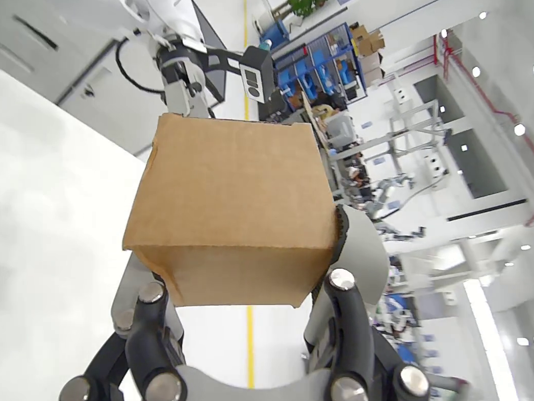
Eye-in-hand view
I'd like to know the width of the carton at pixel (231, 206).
approximately 79 millimetres

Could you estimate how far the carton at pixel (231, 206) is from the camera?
approximately 96 millimetres

